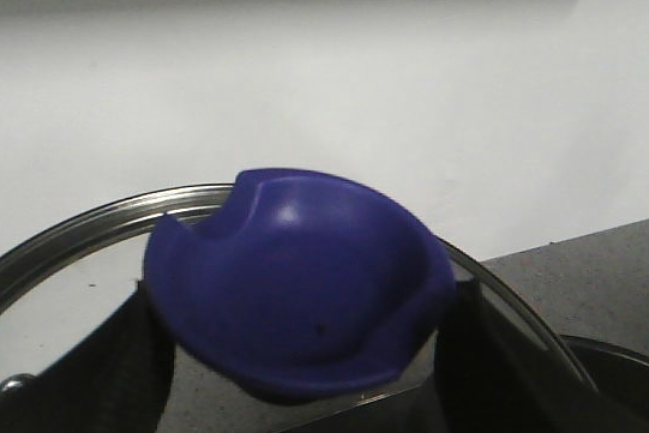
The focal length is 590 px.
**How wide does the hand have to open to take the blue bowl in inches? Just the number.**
2.0

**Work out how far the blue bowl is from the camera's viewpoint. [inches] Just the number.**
4.8

